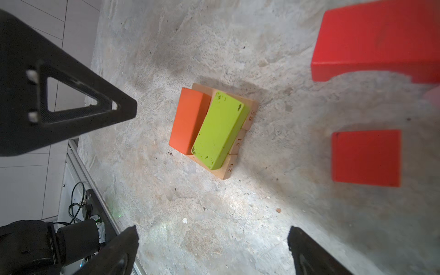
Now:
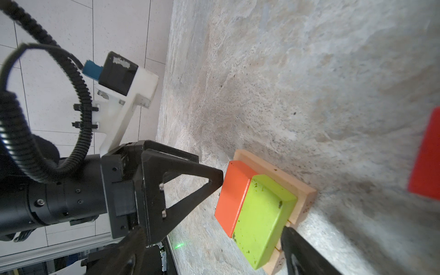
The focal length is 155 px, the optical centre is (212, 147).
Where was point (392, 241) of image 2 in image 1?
[300, 121]
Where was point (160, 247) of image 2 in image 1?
[96, 219]
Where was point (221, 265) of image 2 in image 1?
[174, 203]
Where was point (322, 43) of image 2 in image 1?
out of view
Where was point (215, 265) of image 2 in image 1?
[168, 206]
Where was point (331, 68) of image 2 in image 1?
[271, 9]
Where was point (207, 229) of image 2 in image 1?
[159, 176]
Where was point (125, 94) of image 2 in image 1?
moved
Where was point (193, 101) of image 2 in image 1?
[141, 48]
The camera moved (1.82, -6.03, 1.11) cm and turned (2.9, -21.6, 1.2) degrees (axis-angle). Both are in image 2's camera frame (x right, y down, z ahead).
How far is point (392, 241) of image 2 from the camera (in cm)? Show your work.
Match in image 1: (300, 121)
Lens distortion: small, but non-square pixels can throw off triangulation
Depth by eye ~ 7.9 cm
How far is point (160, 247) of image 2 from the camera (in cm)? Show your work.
Match in image 1: (96, 219)
Lens distortion: small, but non-square pixels can throw off triangulation
Depth by eye ~ 36.5 cm
